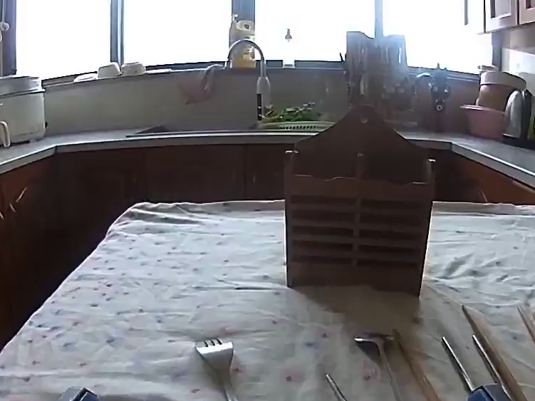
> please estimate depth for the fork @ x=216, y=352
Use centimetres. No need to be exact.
Looks like 32 centimetres.
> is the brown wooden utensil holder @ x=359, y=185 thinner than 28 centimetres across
Yes
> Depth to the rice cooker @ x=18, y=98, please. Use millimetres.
1521 millimetres, roughly.
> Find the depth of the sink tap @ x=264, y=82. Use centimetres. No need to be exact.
172 centimetres.
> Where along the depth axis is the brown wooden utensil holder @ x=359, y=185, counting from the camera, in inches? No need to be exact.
The depth is 16 inches.
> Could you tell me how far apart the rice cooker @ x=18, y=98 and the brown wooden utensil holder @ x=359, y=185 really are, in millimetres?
Estimated: 1729 millimetres.
